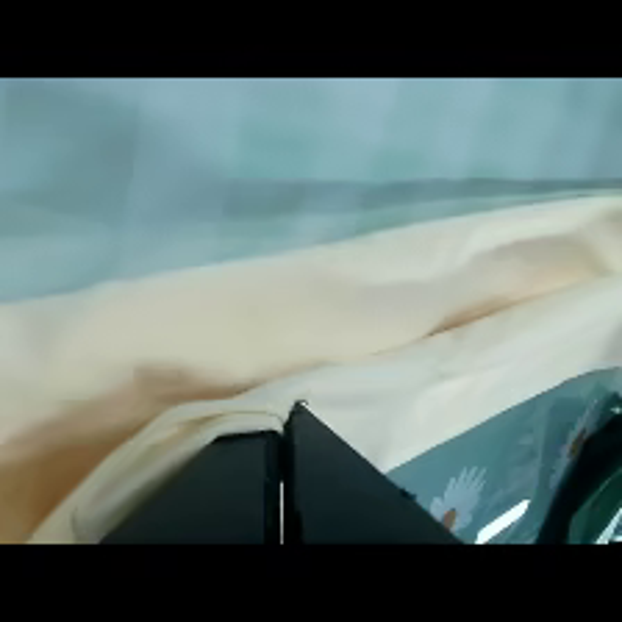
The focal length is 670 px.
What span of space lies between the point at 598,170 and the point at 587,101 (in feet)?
0.253

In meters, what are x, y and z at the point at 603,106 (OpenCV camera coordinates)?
(0.195, -0.134, 0.416)

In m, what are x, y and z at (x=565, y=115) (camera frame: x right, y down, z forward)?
(0.159, -0.119, 0.384)

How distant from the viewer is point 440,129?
1.004ft

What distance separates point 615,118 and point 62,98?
0.383 metres

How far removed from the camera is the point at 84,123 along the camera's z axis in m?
0.186

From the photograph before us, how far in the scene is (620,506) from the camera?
82.4 cm

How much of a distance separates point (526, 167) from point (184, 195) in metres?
0.239

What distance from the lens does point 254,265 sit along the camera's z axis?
0.258 metres

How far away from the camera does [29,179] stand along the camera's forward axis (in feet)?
0.593

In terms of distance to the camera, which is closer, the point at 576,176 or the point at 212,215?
the point at 212,215

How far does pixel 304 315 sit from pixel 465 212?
4.76 inches

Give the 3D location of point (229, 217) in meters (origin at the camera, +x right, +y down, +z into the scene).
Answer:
(-0.022, -0.037, 0.239)

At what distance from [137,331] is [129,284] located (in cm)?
1.9

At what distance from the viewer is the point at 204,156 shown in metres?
0.220

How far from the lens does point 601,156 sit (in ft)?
1.479

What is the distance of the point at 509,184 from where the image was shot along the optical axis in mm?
376

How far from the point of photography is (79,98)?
0.181m

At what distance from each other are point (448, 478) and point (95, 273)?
390mm

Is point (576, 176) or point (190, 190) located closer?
point (190, 190)

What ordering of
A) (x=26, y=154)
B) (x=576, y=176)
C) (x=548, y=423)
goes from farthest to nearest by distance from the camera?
(x=548, y=423) > (x=576, y=176) > (x=26, y=154)

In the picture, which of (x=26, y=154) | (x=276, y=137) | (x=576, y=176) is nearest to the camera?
(x=26, y=154)

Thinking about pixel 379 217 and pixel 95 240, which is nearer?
pixel 95 240
